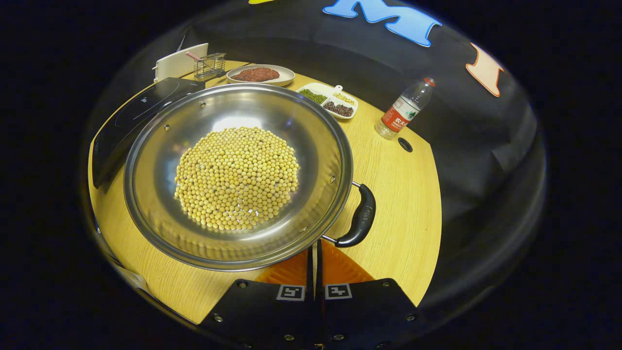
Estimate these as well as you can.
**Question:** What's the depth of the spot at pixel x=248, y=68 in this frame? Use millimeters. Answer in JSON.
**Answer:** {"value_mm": 360}

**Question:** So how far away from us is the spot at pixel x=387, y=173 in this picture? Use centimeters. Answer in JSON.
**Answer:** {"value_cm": 28.9}

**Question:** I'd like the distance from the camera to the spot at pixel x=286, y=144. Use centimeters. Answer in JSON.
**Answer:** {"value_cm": 21.5}

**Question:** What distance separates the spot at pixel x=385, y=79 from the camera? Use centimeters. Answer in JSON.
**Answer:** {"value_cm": 35.6}

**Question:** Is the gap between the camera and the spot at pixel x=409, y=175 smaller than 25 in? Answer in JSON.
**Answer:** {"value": true}

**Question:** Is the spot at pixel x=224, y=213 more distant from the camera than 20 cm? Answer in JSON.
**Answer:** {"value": false}

